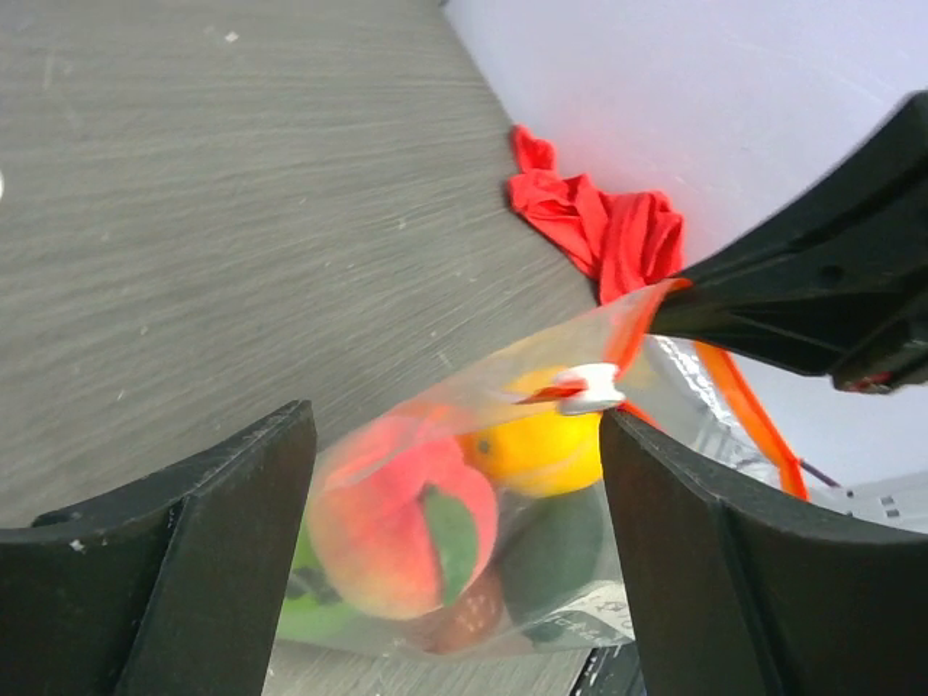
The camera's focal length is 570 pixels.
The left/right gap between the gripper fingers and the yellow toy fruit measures 1.5 inches to the right.
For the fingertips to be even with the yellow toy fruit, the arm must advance 1.8 inches.
